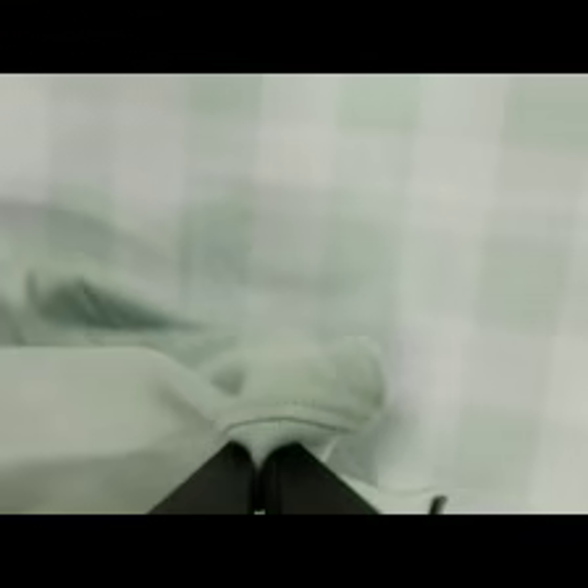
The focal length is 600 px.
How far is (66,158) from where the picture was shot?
0.353 meters

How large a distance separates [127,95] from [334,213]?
5.29 inches

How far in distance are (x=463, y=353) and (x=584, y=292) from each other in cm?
6.7

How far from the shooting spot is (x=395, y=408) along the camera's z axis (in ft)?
1.096

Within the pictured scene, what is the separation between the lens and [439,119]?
0.311 m

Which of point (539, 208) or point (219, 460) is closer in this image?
point (219, 460)

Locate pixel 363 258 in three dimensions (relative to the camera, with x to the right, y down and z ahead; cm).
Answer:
(5.9, -3.7, 33.0)

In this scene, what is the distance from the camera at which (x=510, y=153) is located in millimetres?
307

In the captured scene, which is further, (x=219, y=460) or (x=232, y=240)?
(x=232, y=240)

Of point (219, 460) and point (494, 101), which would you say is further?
point (494, 101)

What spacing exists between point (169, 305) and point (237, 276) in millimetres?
43

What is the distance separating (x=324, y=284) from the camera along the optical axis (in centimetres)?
33.7

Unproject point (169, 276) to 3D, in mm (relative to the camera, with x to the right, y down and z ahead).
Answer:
(-50, -29, 351)

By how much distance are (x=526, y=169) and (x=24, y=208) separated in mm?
280

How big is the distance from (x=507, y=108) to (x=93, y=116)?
0.224 metres

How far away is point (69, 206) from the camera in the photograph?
0.357 meters

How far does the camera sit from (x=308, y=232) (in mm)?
334

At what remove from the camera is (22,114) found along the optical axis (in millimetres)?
352

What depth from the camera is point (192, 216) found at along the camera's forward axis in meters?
0.345

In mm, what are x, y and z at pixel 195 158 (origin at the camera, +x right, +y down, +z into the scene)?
(-34, -95, 339)

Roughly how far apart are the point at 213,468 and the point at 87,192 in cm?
24.5
